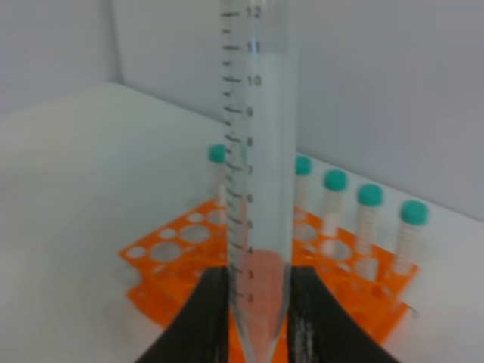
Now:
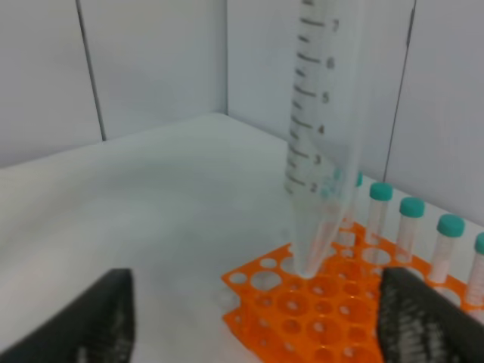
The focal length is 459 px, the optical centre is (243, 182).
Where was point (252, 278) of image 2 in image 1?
[152, 251]
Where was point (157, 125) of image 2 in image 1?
[43, 98]
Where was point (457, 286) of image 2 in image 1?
[348, 237]
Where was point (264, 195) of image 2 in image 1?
[164, 165]
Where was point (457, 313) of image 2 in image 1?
on the gripper
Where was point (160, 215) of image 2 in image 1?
[51, 195]
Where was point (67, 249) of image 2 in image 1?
out of view
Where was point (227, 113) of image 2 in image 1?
[123, 83]
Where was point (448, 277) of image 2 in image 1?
[340, 229]
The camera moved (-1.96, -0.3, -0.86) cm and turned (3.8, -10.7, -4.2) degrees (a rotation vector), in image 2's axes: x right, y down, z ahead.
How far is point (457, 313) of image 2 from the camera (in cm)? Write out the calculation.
In image 1: it moves with the camera, so can't triangulate
Depth ≈ 9.3 cm
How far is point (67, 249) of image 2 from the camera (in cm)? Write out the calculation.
In image 1: out of view, so can't triangulate
Depth ≈ 57.5 cm
